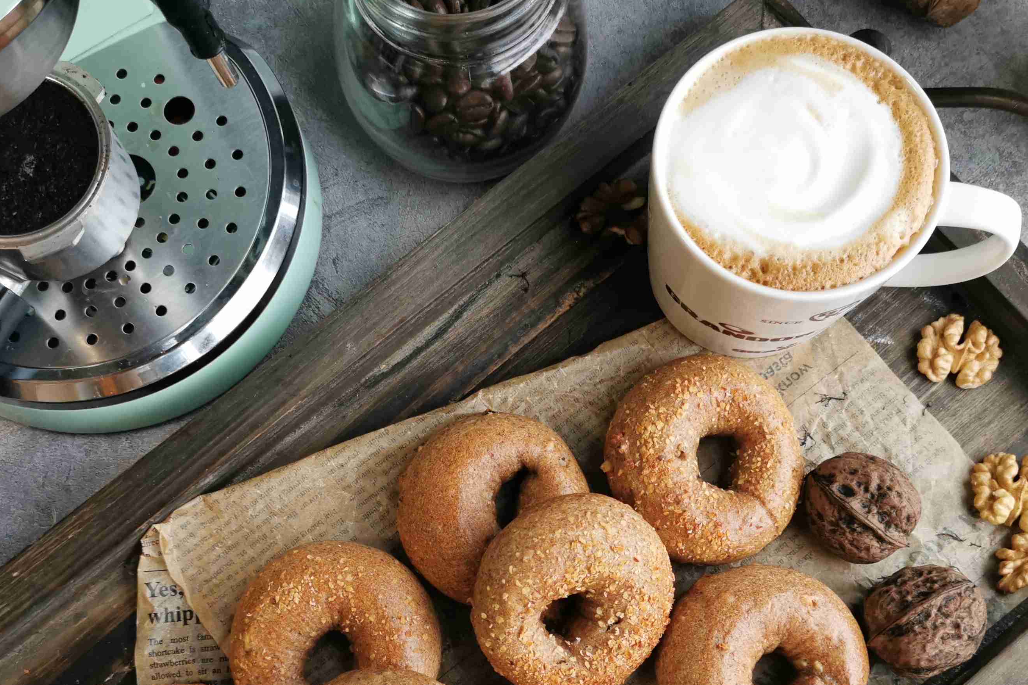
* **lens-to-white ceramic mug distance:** 39.9 cm
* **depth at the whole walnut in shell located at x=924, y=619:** 43.0 cm
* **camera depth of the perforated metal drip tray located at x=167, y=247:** 42.9 cm
